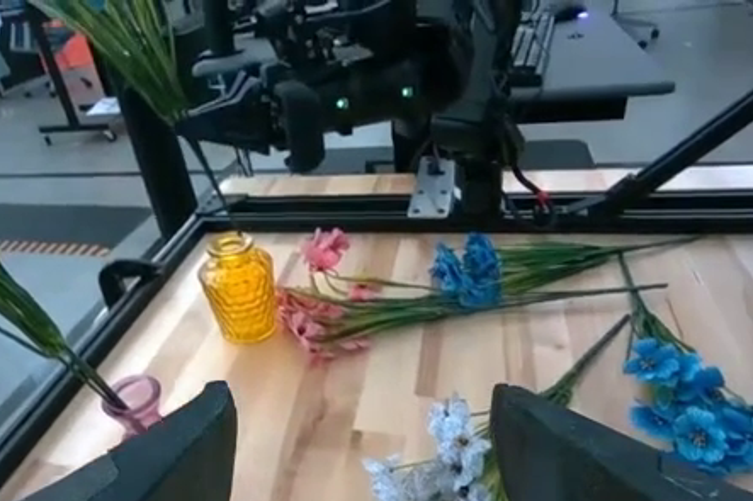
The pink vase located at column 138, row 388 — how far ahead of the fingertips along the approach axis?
Estimated 22.0 centimeters.

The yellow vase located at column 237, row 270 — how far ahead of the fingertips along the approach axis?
Estimated 40.2 centimeters.

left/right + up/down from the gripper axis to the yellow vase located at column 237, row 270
Go 8.5 centimeters left and 8.6 centimeters down.

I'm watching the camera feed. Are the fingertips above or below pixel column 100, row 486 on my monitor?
The fingertips appear above pixel column 100, row 486 in the image.

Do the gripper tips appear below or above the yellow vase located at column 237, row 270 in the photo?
In the photo, the gripper tips are below the yellow vase located at column 237, row 270.

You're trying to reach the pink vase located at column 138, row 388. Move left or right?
For the pink vase located at column 138, row 388, it's left.

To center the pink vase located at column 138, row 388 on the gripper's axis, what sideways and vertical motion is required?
You'd move 12.6 centimeters left and 11.3 centimeters down.

